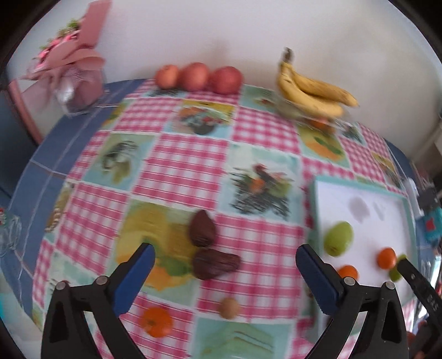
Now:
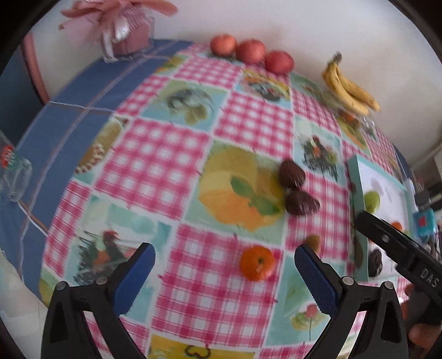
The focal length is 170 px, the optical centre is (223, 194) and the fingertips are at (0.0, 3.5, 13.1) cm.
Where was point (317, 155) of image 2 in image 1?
[257, 191]
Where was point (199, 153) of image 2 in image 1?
[118, 216]
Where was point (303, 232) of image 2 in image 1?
[220, 293]
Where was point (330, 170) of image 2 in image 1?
[276, 206]
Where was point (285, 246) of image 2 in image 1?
[196, 307]
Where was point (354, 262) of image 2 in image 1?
[310, 317]
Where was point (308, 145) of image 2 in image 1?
[244, 180]
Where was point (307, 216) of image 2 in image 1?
[229, 274]
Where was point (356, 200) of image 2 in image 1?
[314, 240]
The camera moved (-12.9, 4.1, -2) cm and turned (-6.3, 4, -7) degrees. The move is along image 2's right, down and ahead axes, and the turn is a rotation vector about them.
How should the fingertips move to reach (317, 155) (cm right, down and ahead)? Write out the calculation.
In image 1: (257, 191)
Lens distortion: too large to triangulate
Estimated depth ≈ 25.6 cm
Right of the camera ≈ 16.2 cm
Down from the camera ≈ -6.7 cm
From the fingertips = (right, down, depth) − fingertips = (16.2, -6.7, 25.6) − (0.0, 3.5, 13.1) = (16.2, -10.2, 12.5) cm
Is that point where the fingertips would close? no
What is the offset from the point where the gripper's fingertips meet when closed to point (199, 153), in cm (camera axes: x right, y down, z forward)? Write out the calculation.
In image 1: (118, 216)
Lens distortion: too large to triangulate
Estimated depth ≈ 21.1 cm
Right of the camera ≈ -3.1 cm
Down from the camera ≈ -5.2 cm
From the fingertips = (right, down, depth) − fingertips = (-3.1, -5.2, 21.1) − (0.0, 3.5, 13.1) = (-3.1, -8.7, 8.0) cm
Is that point where the fingertips would close? no
